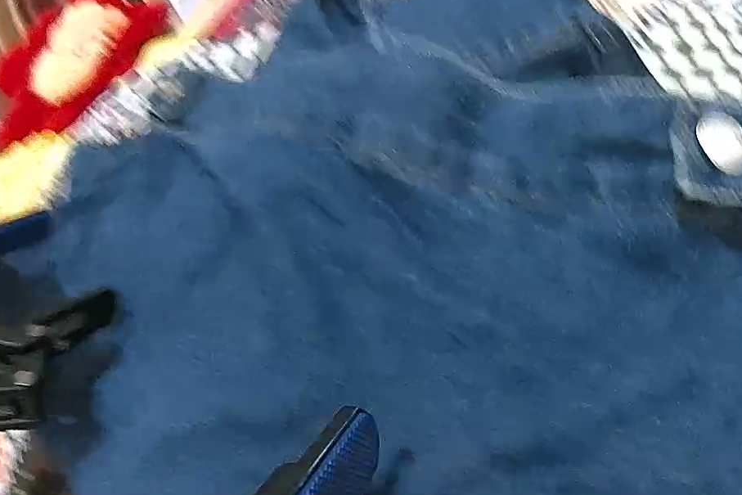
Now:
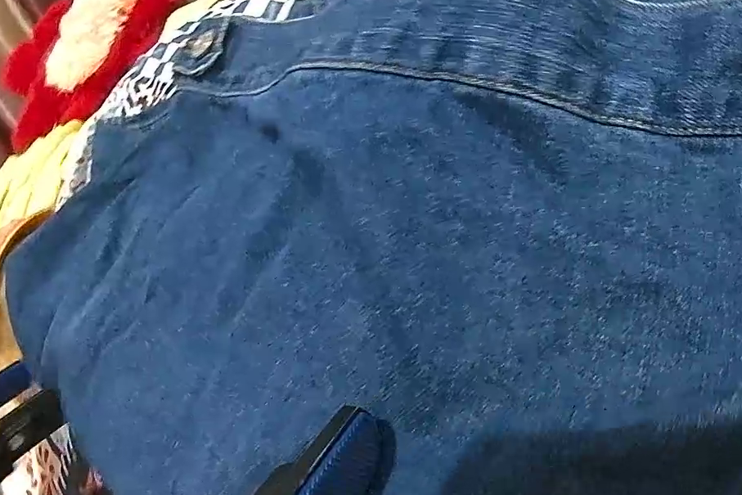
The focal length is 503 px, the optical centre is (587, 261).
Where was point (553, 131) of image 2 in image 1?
[421, 197]
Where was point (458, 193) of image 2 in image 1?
[348, 243]
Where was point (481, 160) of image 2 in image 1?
[369, 218]
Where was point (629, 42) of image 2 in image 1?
[490, 124]
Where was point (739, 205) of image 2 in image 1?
[573, 266]
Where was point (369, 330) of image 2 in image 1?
[269, 346]
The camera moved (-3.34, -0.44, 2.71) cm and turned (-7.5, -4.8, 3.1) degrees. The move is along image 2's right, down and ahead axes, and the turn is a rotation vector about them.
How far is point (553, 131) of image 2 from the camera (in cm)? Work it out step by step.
Same point in image 1: (421, 197)
Lens distortion: small
With the camera's turn undone = (421, 197) rotated by (7.5, 4.8, -3.1) degrees = (458, 139)
Parallax in x = 458 - 553 = -95 px
Pixels from centre = 458 - 587 = -129 px
Depth = (focal length * move right - pixels from centre * move ahead) / parallax = (503 * (-3.34) - (-129) * 2.71) / (-95) = (-1680.02 - (-349.59)) / (-95) = -1330.43 / (-95) = 14.0 cm
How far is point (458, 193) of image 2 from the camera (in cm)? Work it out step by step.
Same point in image 1: (348, 243)
Lens distortion: too large to triangulate
Depth by eye ≈ 13.6 cm
